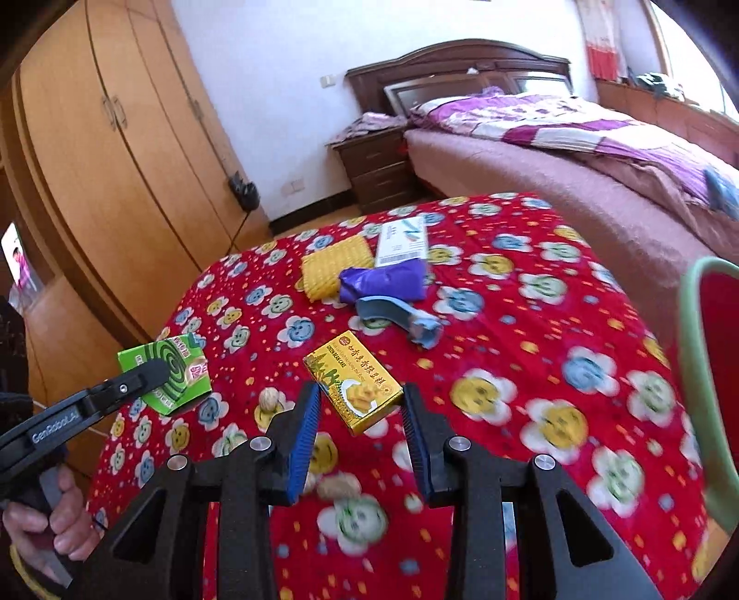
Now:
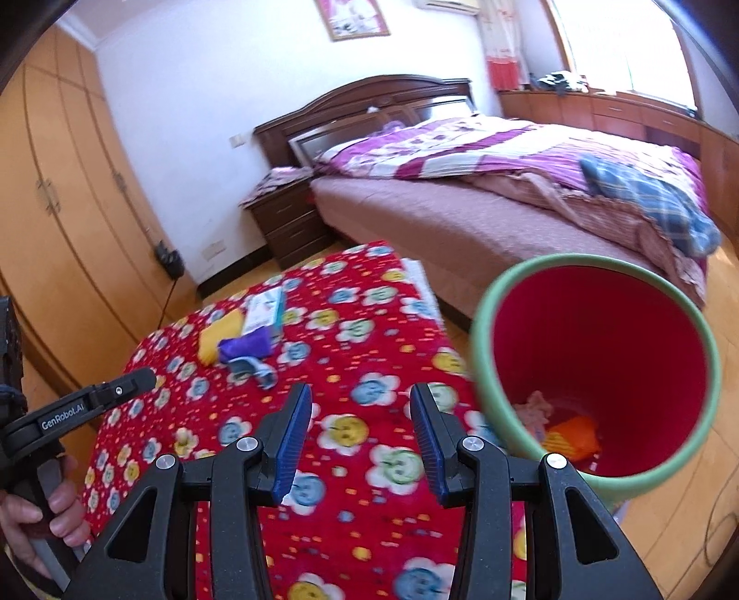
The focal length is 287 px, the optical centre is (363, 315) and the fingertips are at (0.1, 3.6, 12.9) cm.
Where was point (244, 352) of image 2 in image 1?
[383, 290]
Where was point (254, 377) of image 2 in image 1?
[401, 327]
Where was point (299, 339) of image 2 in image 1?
[463, 284]
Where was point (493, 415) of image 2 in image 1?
[703, 421]
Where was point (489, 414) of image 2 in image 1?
[699, 419]
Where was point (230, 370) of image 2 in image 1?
[353, 312]
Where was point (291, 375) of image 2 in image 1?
[461, 332]
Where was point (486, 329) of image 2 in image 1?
[697, 324]
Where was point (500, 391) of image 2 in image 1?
[712, 395]
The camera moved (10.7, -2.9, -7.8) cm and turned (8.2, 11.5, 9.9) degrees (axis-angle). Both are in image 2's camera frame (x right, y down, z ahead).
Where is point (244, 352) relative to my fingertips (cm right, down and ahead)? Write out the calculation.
Match in image 1: (383, 290)
Lens distortion: too large to triangulate
Depth by eye ~ 31.2 cm
Right of the camera ~ -13.8 cm
Down from the camera ~ 4.3 cm
Offset = (right, down, depth) - fingertips = (-13.8, 4.3, 31.2) - (0.1, 3.6, 12.9) = (-13.9, 0.7, 18.3) cm
Would the fingertips close on that exact spot? no
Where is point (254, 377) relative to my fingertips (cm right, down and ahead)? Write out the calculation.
Match in image 1: (401, 327)
Lens distortion: too large to triangulate
Depth by eye ~ 29.9 cm
Right of the camera ~ -12.2 cm
Down from the camera ~ 6.9 cm
Offset = (right, down, depth) - fingertips = (-12.2, 6.9, 29.9) - (0.1, 3.6, 12.9) = (-12.3, 3.3, 17.0) cm
Would the fingertips close on that exact spot? no
